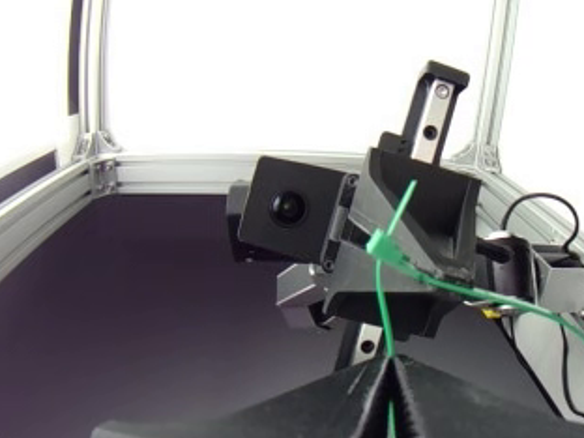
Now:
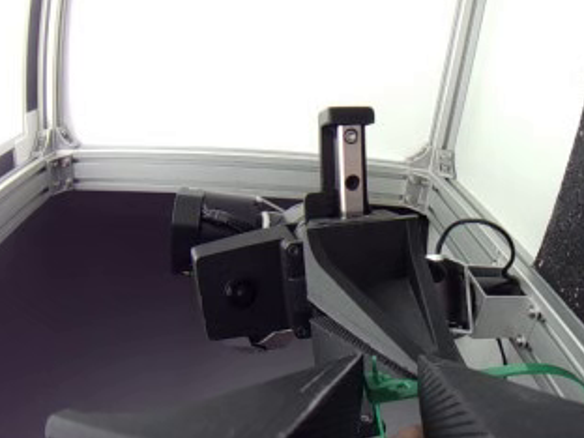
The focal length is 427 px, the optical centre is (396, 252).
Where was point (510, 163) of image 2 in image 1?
[557, 149]
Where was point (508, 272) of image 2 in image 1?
[568, 248]
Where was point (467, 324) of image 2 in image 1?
[532, 299]
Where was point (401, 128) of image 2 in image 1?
hidden
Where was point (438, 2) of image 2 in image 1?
[474, 3]
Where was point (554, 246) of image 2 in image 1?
out of view
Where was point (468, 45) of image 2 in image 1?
[506, 43]
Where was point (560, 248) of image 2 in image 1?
out of view
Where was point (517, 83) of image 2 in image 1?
[559, 72]
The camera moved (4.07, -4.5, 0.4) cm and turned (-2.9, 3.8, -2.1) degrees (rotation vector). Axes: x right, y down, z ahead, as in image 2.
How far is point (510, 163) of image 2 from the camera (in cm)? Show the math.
Same point in image 1: (557, 149)
Lens distortion: too large to triangulate
Estimated depth ~ 56.8 cm
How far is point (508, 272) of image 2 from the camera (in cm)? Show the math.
Same point in image 1: (568, 248)
Lens distortion: too large to triangulate
Estimated depth ~ 48.9 cm
